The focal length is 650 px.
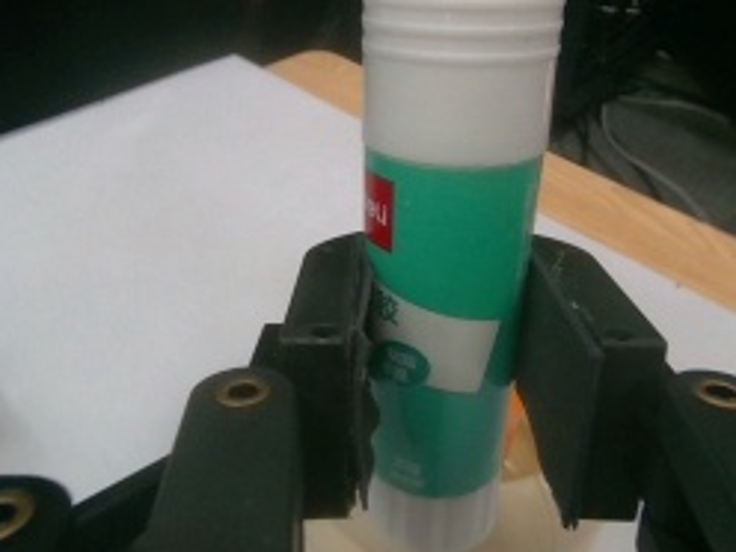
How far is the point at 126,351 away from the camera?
12.15 inches

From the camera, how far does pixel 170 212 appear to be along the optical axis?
0.39 metres

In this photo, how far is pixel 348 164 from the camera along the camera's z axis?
17.01 inches

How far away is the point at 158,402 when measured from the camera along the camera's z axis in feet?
0.94

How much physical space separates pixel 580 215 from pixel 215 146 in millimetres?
253

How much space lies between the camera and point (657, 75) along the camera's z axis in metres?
1.97

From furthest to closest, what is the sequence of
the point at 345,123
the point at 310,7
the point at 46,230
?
1. the point at 310,7
2. the point at 345,123
3. the point at 46,230

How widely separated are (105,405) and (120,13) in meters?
0.81

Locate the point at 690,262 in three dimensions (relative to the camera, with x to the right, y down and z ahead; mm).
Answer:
(202, -8, 399)

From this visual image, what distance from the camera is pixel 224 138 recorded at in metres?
0.45

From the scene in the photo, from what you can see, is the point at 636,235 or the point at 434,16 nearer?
the point at 434,16

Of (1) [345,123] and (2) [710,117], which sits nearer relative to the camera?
(1) [345,123]

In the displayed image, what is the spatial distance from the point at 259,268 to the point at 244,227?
3.8cm

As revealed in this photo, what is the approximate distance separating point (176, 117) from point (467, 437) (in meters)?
0.43

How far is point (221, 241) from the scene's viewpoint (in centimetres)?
36.8

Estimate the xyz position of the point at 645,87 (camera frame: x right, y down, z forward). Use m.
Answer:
(0.847, -0.575, 1.932)

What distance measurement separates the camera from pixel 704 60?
1.70 metres
